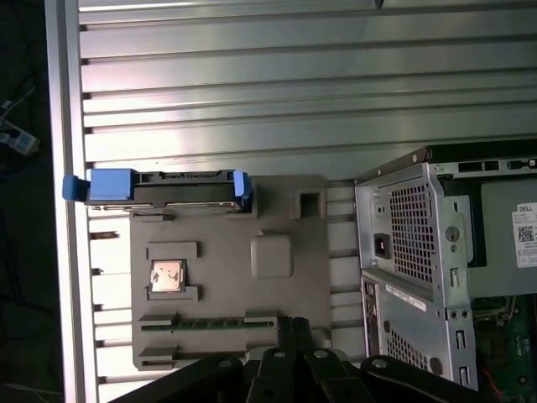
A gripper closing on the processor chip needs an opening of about 35 mm.
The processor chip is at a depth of 354 mm.
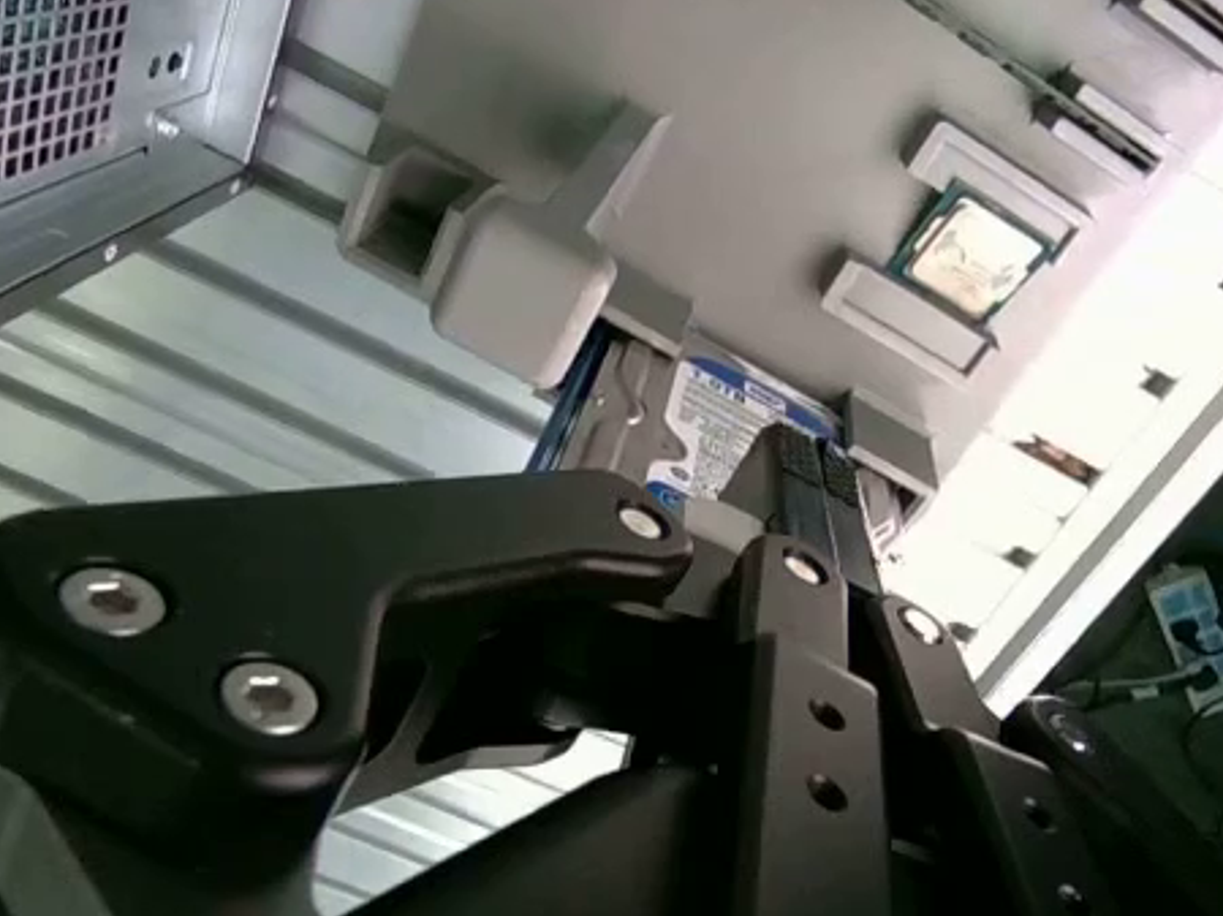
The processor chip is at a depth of 330 mm.
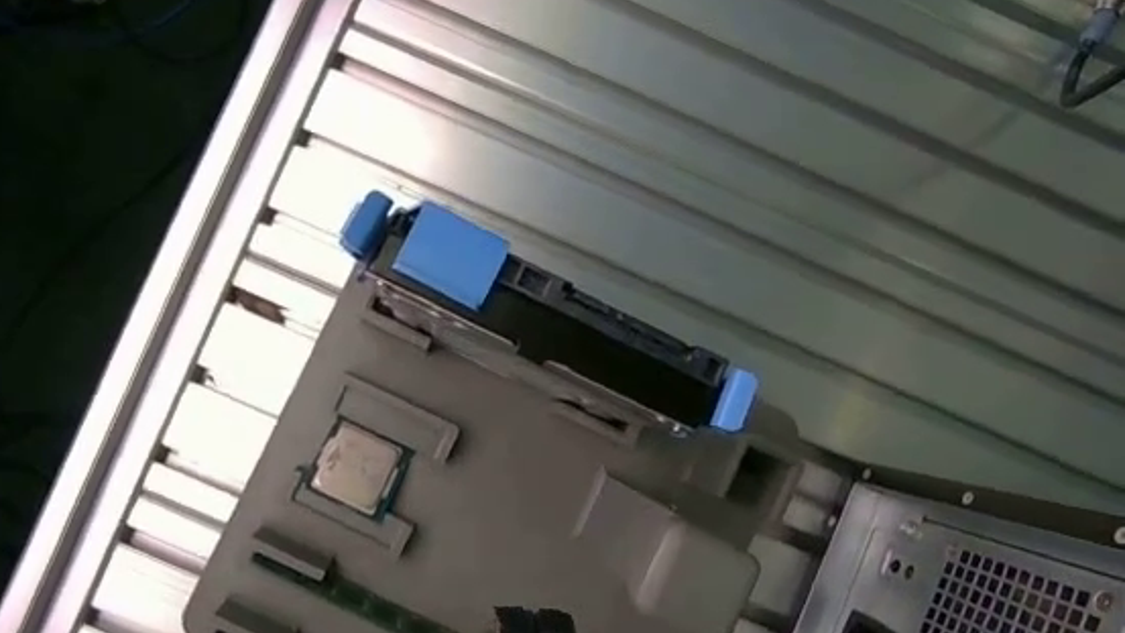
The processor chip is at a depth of 354 mm.
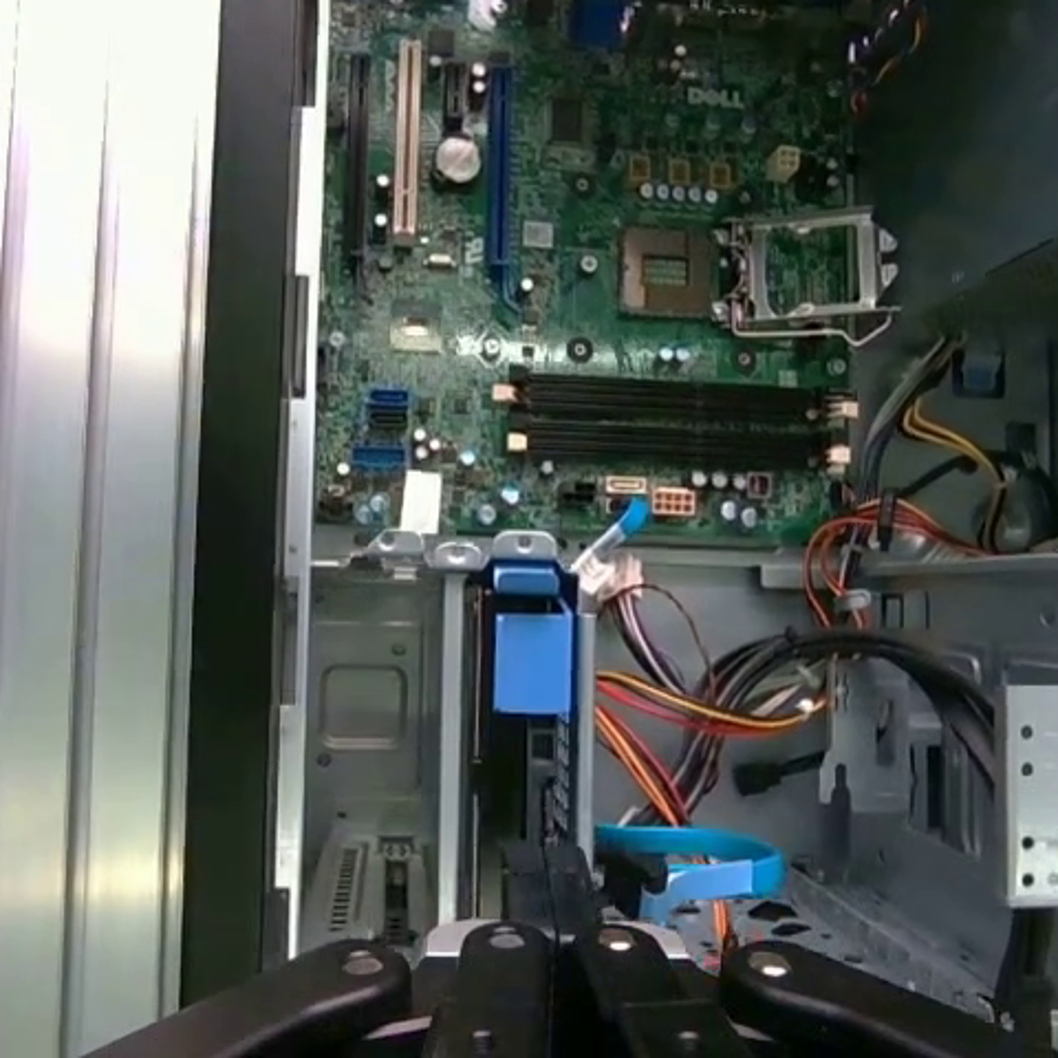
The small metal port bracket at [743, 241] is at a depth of 385 mm.
